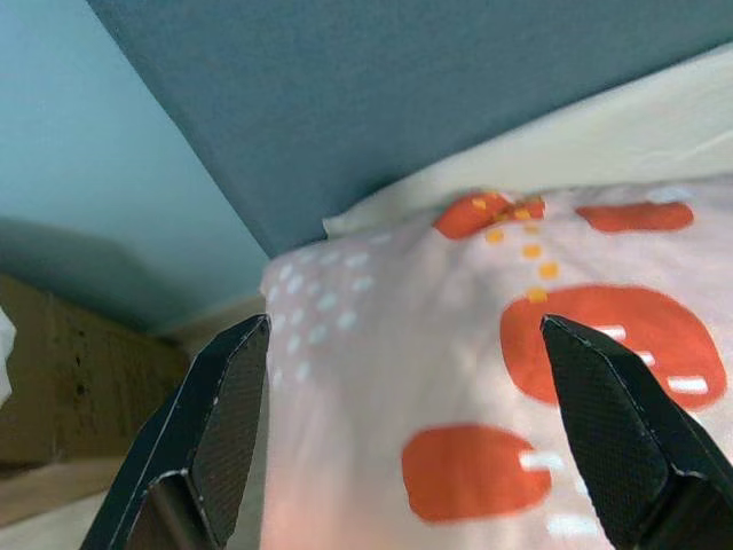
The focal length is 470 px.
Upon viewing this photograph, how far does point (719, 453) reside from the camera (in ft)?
0.23

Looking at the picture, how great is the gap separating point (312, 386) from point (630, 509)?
17.5 cm

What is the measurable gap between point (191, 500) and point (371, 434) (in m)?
0.14

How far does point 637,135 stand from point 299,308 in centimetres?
33.8

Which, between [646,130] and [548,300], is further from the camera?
[646,130]

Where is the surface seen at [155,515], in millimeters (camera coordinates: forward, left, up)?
(65, 29, -35)

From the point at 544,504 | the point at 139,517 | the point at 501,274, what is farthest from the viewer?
the point at 501,274

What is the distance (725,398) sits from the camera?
0.16 m

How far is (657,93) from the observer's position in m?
0.41

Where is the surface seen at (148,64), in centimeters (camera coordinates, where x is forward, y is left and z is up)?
(24.3, 11.3, 10.7)

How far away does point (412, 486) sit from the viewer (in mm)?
179

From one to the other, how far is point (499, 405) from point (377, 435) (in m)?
0.05

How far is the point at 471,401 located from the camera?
17.7 cm

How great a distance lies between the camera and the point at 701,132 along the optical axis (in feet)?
1.31

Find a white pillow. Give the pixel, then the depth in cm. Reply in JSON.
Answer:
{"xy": [481, 378], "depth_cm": 18.1}

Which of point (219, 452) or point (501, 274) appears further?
point (501, 274)

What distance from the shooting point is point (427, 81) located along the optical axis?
12.85 inches

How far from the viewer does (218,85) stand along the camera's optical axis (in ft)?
0.88
